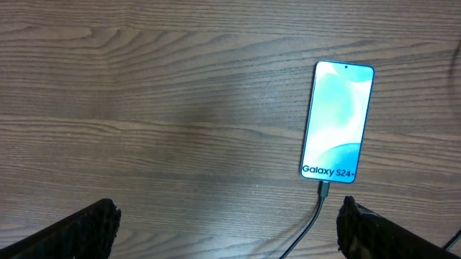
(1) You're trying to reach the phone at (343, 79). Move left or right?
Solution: Right!
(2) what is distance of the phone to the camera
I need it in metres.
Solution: It's roughly 0.302 m from the lens.
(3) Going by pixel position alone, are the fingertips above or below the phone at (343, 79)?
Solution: In the 2D image, the fingertips are below the phone at (343, 79).
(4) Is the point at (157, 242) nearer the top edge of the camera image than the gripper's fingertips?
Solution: No.
